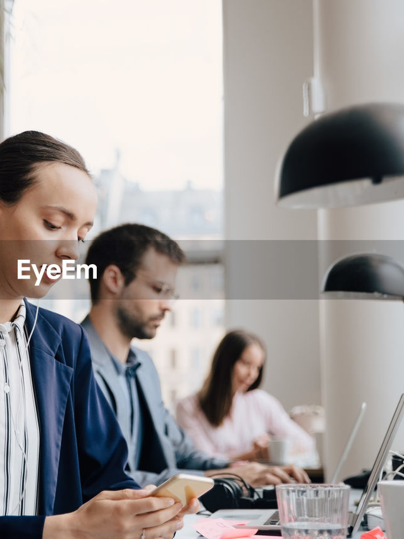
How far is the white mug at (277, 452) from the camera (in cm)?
295.9
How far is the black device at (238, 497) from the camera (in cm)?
196.7
